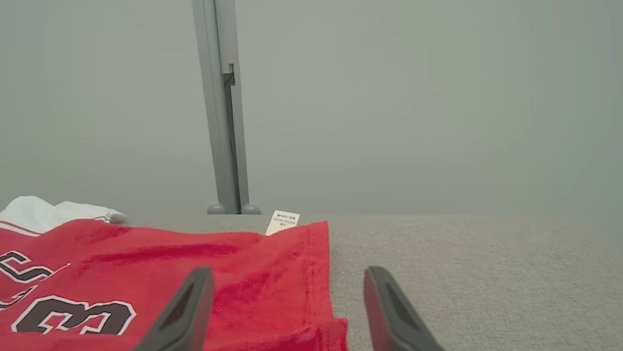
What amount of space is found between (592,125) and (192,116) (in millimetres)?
734

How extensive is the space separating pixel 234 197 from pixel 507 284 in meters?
0.576

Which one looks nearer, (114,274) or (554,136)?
(114,274)

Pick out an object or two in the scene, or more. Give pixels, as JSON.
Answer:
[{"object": "jersey", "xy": [61, 335]}]

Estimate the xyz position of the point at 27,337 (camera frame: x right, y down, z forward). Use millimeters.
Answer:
(-162, 90, 185)

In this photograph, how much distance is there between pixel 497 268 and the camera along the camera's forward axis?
1.064 feet

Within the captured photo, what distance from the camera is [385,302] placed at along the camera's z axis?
0.090m

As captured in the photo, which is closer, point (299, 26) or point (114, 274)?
point (114, 274)

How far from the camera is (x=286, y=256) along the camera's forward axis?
280 mm

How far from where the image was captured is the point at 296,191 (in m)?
0.765

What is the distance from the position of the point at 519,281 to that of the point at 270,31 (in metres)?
0.551

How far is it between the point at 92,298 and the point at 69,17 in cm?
60.8

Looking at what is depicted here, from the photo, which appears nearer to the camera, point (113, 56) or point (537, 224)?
point (537, 224)

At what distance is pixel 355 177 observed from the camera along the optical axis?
0.757 meters

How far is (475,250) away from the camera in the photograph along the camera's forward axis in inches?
14.06

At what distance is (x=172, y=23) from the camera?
0.670 m

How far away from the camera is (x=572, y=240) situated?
1.267 feet

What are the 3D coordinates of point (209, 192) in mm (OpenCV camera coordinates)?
(-212, 34, 762)
